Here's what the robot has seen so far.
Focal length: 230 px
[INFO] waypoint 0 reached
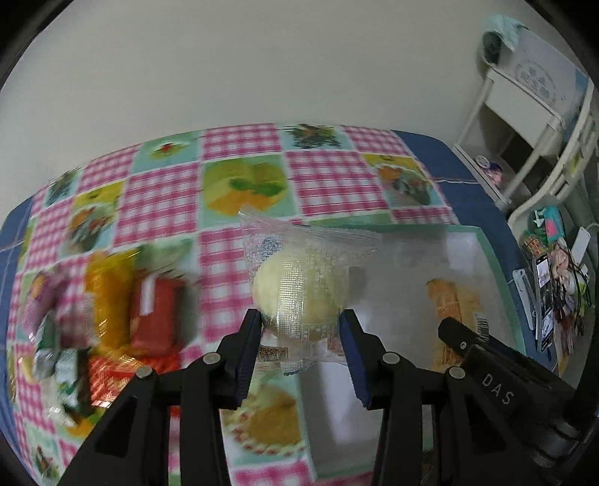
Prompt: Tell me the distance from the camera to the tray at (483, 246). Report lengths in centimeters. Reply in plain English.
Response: About 25.8 cm from the camera.

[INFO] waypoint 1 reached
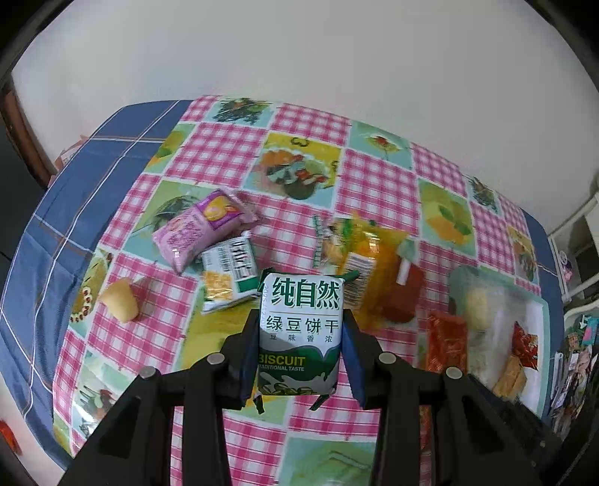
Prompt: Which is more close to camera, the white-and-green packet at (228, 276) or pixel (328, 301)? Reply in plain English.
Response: pixel (328, 301)

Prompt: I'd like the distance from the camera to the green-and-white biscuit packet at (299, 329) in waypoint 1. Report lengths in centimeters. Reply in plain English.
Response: It's about 10.1 cm away.

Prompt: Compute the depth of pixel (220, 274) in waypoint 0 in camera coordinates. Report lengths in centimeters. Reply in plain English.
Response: 22.2 cm or so.

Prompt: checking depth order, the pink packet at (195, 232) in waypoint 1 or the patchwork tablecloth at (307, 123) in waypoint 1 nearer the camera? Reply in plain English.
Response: The pink packet is nearer.

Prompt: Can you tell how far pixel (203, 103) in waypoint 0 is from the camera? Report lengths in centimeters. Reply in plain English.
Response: Somewhere near 28.8 cm.

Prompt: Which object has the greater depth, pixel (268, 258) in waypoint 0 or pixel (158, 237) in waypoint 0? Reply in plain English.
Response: Pixel (158, 237) in waypoint 0, I'd say.

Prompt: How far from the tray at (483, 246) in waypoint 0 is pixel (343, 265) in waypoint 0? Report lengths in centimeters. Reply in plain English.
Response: Around 27.9 cm, point to point.

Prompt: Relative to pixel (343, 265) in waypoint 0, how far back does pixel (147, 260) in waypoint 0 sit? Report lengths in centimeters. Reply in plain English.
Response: About 9.2 cm.

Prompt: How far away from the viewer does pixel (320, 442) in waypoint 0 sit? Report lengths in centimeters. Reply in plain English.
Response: Roughly 14.9 cm from the viewpoint.

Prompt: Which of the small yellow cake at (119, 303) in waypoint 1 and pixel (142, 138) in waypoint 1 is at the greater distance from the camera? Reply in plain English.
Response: My answer is pixel (142, 138) in waypoint 1.

